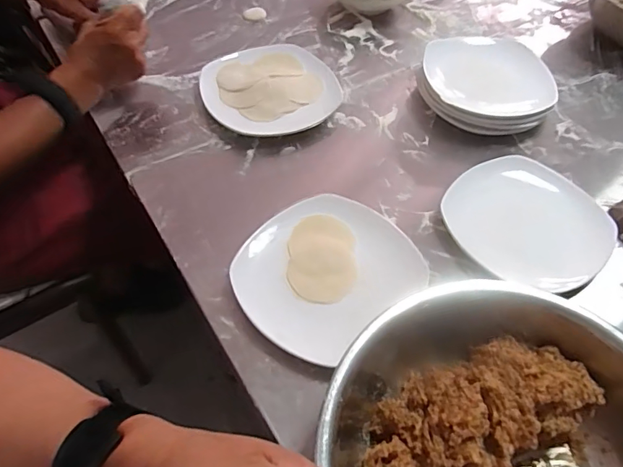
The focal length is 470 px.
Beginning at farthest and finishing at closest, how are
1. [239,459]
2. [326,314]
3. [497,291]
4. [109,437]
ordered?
[326,314], [497,291], [109,437], [239,459]

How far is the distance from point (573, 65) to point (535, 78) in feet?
0.600

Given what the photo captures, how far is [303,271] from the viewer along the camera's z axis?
0.493m

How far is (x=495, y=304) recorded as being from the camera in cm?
39.6

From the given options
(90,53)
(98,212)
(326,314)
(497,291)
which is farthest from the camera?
(98,212)

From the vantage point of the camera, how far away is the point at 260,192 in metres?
0.566

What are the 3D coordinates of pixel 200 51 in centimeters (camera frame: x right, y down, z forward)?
(-16.7, -27.7, 72.6)

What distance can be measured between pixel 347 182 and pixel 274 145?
113mm

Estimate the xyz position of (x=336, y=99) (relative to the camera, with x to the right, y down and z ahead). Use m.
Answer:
(0.036, -0.186, 0.650)

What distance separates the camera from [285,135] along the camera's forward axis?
2.037ft

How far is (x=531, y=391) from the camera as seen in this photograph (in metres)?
0.358

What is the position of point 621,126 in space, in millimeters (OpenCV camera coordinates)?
(444, -154, 643)

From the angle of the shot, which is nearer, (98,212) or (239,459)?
(239,459)

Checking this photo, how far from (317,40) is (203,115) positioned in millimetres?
241

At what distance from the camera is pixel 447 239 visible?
0.528 metres

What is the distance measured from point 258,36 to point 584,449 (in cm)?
69.4

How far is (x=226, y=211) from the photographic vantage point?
0.550 meters

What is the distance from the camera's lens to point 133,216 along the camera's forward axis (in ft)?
2.150

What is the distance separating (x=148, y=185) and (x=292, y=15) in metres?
0.405

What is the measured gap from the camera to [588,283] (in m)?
0.473

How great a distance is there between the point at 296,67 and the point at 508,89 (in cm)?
29.4

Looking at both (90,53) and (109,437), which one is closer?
(109,437)

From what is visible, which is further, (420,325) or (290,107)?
(290,107)
